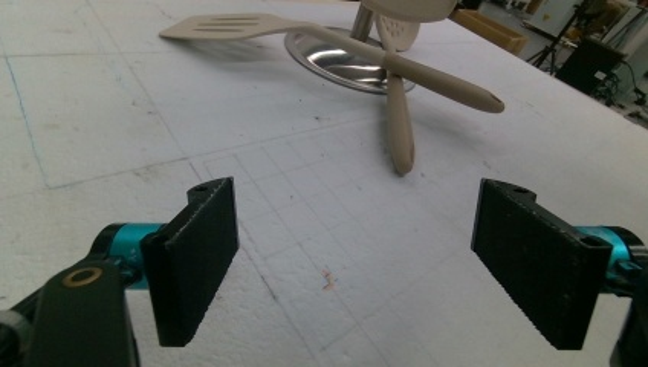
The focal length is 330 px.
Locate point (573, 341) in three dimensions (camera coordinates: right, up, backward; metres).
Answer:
(0.053, -0.034, -0.069)

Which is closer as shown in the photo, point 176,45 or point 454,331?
point 454,331

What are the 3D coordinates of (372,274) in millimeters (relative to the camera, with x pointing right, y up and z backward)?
(25, -46, -165)

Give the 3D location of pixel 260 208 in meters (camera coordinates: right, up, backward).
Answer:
(-0.033, -0.014, -0.176)

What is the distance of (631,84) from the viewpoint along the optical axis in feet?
8.485

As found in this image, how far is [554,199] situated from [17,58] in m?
0.395

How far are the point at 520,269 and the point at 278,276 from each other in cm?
9.9

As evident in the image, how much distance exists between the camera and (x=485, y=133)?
0.318 metres

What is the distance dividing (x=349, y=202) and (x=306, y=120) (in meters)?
0.083

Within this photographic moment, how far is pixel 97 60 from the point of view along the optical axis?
9.12 inches

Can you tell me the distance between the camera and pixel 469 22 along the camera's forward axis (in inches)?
79.82

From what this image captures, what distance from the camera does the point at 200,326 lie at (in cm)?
12.6

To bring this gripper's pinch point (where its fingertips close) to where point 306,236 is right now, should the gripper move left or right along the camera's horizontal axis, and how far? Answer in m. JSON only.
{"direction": "left", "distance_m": 0.019}

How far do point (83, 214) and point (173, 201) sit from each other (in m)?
0.037

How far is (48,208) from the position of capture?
143 mm

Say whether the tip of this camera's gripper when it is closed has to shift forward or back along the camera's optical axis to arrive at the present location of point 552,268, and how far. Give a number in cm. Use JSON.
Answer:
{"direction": "back", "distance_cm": 4.1}

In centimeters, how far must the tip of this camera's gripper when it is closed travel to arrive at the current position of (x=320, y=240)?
6.4

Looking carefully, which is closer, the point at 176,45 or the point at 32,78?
the point at 32,78

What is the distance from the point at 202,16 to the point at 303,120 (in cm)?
16.9

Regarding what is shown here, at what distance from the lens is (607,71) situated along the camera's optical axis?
95.07 inches

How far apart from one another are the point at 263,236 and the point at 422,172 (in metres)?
0.133

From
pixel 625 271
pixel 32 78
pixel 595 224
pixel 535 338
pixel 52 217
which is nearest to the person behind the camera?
pixel 625 271

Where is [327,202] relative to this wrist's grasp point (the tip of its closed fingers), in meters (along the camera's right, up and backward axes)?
(-0.008, -0.005, -0.080)

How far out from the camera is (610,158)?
0.363 metres

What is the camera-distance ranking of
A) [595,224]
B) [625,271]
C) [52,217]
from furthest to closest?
[595,224] > [52,217] > [625,271]

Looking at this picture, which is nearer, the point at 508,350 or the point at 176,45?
the point at 508,350

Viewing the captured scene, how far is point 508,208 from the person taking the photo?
88mm
